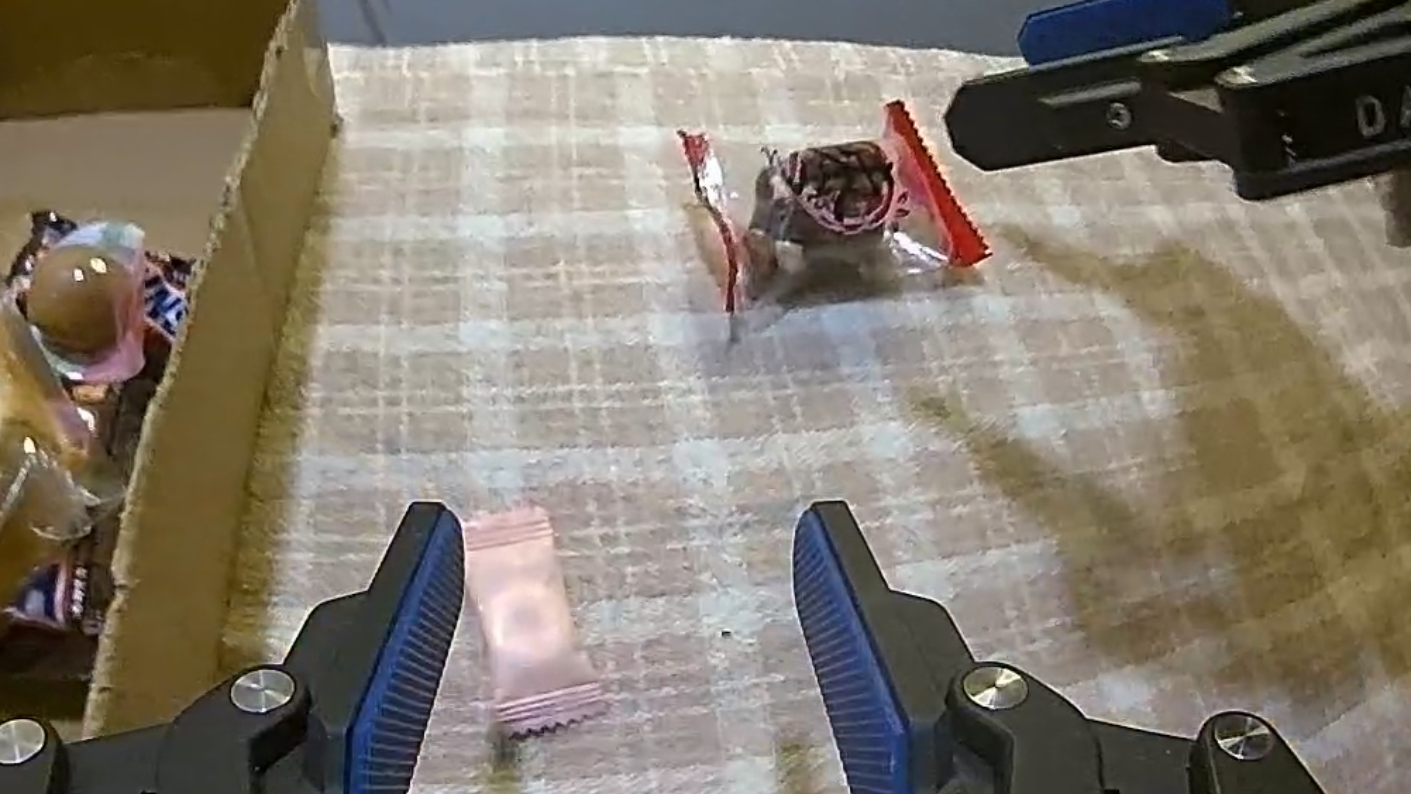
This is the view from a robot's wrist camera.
To fix the centring error on the box @ (251, 267), should the camera be rotated right or left? Answer: Left
Which direction would be a mistaken instruction for sliding from the round chocolate @ (82, 288) over to the pink sachet @ (526, 619) in this image, right or left? Answer: Left
To make space for a caption beside the round chocolate @ (82, 288), away from the pink sachet @ (526, 619), should the image be padded on the left or right edge? Answer: Left
Is the part of the box @ (251, 267) lost if only the right half of the frame is kept? Answer: Yes
